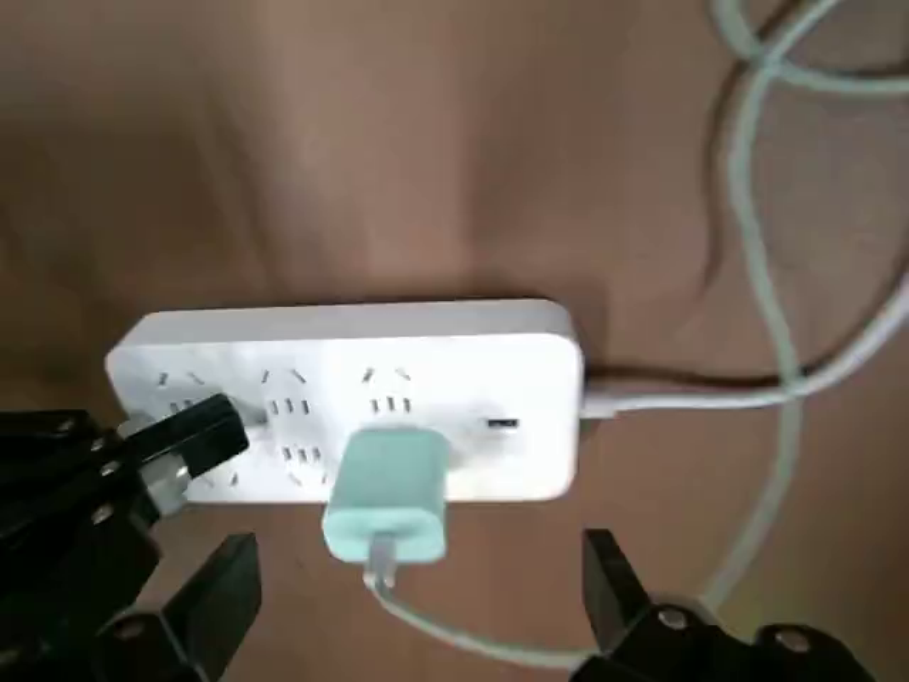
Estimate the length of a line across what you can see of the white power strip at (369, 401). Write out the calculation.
Physical span ≈ 18.2 cm
Opposite edges: (121, 403), (580, 400)
Span in pixels = √((580 - 121)² + (403 - 400)²) = 459 px
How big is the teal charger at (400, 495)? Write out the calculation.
Physical span ≈ 4.0 cm
Opposite edges: (332, 494), (444, 497)
Span in pixels = √((444 - 332)² + (497 - 494)²) = 112 px
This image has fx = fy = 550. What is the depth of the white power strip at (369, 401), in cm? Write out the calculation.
Depth = focal length · physical span / span in pixels = 550 · 18.2 / 459 = 21.8 cm
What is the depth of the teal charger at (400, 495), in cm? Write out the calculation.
Depth = focal length · physical span / span in pixels = 550 · 4.0 / 112 = 19.6 cm
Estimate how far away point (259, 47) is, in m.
0.174
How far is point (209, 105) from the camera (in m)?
0.183
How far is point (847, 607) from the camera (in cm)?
32.9
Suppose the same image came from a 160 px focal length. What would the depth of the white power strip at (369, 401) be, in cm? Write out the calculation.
Depth = focal length · physical span / span in pixels = 160 · 18.2 / 459 = 6.3 cm
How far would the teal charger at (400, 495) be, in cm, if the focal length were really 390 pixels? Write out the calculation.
Depth = focal length · physical span / span in pixels = 390 · 4.0 / 112 = 13.9 cm
